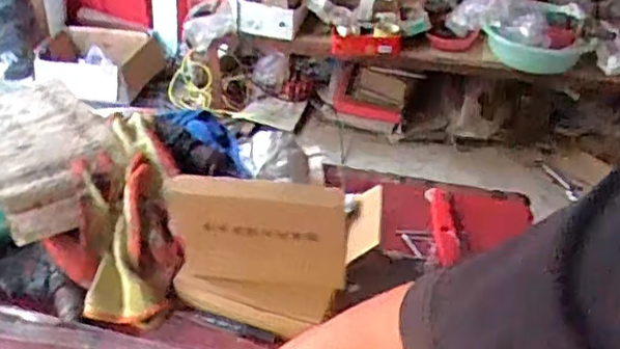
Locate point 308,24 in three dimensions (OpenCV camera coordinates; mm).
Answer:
(-6, -601, 2636)

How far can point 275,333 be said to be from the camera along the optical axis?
78.9cm

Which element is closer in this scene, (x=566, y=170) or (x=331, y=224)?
(x=331, y=224)

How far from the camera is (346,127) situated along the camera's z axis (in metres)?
2.752

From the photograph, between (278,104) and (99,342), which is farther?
(278,104)

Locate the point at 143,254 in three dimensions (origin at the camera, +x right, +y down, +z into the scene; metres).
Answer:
(-0.203, 0.098, 0.800)

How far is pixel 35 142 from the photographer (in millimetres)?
861

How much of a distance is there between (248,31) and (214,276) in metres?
2.046

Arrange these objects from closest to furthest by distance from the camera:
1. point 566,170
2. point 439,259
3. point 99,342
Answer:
1. point 99,342
2. point 439,259
3. point 566,170

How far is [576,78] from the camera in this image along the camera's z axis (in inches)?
99.33

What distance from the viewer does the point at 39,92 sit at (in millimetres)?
998

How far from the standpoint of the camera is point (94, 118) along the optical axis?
0.954 m

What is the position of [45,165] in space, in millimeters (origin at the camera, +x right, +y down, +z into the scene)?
(-341, -11, 845)

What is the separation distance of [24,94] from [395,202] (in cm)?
57.1

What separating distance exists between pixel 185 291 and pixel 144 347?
8.0 centimetres

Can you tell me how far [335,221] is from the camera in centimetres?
69.5

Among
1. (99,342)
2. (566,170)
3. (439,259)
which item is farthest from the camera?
(566,170)

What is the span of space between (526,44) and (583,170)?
0.648 metres

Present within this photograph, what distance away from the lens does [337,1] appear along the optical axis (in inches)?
111.37

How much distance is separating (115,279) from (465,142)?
197.1cm

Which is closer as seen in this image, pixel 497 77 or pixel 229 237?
pixel 229 237

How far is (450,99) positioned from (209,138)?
188.5 cm

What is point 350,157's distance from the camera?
8.883 ft
